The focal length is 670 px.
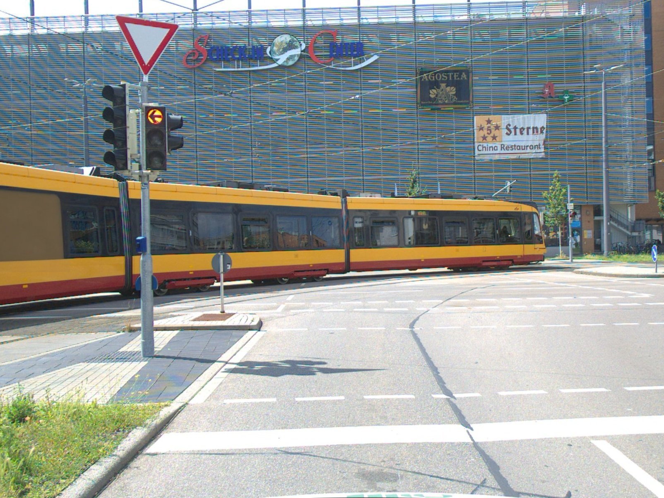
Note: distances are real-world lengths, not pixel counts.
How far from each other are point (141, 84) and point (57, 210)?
9064 millimetres

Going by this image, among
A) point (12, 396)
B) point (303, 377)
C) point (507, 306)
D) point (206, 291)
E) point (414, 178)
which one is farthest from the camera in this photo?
point (414, 178)

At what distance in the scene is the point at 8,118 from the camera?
66918mm

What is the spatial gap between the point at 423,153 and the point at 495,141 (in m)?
6.97

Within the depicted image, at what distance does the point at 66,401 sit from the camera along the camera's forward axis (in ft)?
19.4

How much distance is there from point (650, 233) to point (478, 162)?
67.8ft

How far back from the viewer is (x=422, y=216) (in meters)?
30.2

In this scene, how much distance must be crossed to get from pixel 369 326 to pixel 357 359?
3.39 meters

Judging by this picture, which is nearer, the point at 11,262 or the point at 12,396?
the point at 12,396

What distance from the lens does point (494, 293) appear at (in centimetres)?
1831

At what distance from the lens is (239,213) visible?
23186mm

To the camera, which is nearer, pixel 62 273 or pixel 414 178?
pixel 62 273

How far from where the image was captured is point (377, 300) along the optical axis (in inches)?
663

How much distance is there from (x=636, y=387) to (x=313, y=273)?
19.6m

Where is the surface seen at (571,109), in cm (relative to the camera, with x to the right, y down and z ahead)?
(2291, -1273, 6317)

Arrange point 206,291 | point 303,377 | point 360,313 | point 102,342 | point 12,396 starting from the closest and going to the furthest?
point 12,396, point 303,377, point 102,342, point 360,313, point 206,291

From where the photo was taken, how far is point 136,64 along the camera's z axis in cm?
897

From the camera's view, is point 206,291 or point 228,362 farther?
point 206,291

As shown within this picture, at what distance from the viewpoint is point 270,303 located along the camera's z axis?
1658cm

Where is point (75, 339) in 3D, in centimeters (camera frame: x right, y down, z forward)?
(-406, 137, 1084)

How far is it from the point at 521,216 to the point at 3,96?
54.9 m

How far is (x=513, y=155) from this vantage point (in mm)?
63544

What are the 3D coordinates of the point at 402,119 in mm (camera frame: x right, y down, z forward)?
(6818, -11947, 64369)
